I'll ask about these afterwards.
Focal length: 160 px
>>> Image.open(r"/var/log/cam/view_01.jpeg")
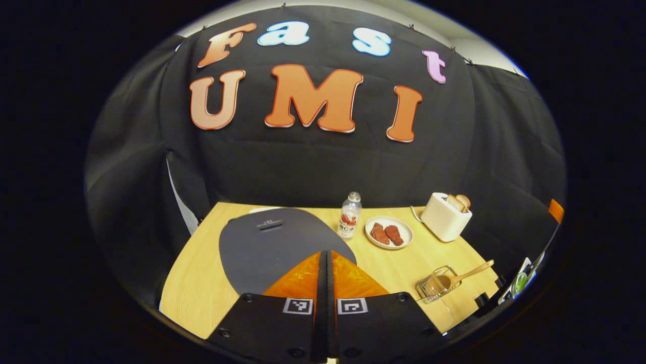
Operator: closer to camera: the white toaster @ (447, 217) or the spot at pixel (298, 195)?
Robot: The white toaster @ (447, 217) is closer.
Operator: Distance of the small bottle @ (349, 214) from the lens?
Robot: About 48.2 centimeters from the camera.
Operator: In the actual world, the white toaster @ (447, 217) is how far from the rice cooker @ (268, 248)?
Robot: Close to 65.9 centimeters.
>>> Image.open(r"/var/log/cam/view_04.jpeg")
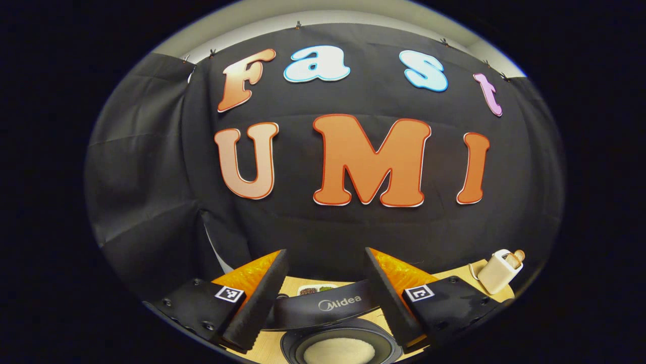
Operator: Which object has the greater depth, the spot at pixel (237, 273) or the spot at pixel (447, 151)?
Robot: Probably the spot at pixel (447, 151).
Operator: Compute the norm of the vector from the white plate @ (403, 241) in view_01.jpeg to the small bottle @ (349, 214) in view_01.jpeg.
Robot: Roughly 27.0 centimeters in a straight line.
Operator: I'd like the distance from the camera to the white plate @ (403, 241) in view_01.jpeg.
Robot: Close to 52.2 centimeters.
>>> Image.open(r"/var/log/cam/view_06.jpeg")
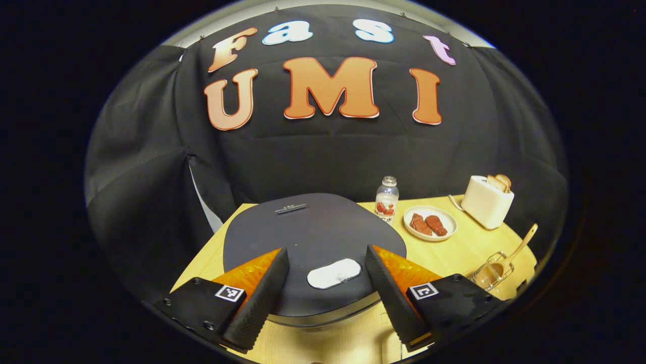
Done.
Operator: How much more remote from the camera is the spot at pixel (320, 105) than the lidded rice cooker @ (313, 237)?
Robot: Estimated 35.8 centimeters.
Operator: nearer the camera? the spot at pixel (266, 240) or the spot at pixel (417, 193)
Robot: I'd say the spot at pixel (266, 240).
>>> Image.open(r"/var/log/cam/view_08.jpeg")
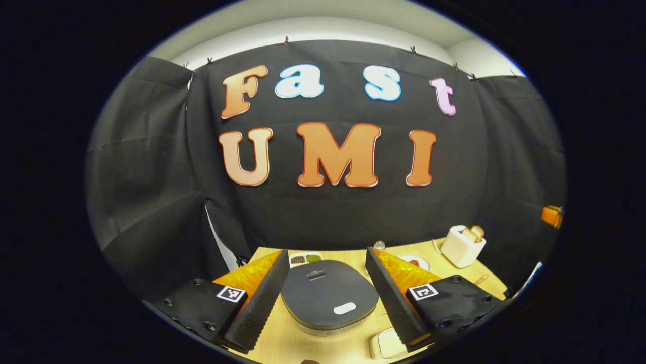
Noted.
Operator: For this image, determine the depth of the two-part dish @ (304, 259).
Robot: Maybe 69.5 centimeters.
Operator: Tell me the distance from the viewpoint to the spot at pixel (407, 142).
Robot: It's about 66.4 centimeters away.
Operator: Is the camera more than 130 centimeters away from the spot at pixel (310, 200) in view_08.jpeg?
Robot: No.
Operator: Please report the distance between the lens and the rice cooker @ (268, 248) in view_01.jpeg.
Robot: Looks like 23.0 centimeters.
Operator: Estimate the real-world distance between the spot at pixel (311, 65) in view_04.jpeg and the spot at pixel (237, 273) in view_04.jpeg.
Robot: Best guess: 63.3 centimeters.
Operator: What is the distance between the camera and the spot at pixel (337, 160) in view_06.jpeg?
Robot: That's 63.3 centimeters.
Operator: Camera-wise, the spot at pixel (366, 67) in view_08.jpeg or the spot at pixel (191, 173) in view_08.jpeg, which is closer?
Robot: The spot at pixel (366, 67) in view_08.jpeg is closest.
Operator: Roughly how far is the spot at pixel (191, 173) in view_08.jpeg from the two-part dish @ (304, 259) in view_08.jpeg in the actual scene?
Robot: About 83.1 centimeters, straight-line.
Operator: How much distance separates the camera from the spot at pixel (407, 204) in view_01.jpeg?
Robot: 82.7 centimeters.
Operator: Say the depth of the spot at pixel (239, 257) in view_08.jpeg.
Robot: 96.3 centimeters from the camera.
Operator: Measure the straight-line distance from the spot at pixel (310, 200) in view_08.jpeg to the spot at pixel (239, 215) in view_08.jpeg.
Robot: Around 49.8 centimeters.
